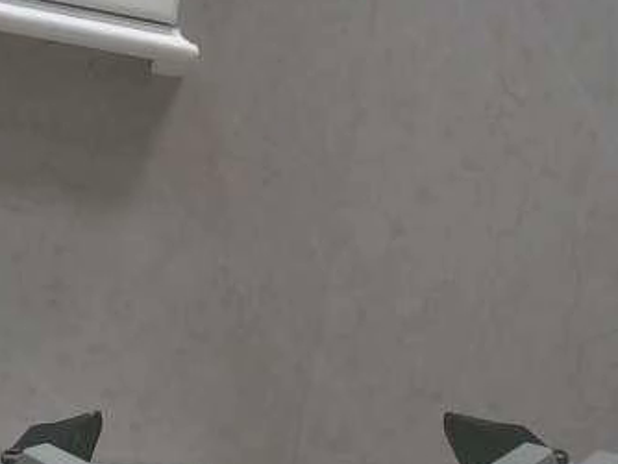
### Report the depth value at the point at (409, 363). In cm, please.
Close to 74.2 cm.

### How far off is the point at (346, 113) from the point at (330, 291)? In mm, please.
Just about 170 mm.

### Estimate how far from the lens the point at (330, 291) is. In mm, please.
710 mm or so.

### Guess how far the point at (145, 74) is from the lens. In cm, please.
Approximately 63.5 cm.

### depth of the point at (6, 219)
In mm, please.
Close to 619 mm.

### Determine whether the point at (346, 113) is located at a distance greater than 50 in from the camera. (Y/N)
N.

